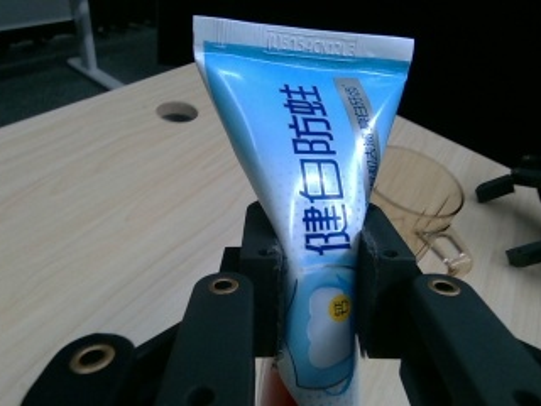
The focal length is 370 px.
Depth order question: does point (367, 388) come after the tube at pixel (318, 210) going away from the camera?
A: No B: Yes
B
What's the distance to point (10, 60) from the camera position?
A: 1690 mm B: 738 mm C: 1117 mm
A
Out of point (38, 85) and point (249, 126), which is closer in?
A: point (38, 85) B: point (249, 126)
B
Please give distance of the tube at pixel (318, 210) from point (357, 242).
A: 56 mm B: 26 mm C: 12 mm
C
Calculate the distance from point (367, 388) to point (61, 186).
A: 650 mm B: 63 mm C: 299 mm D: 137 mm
C
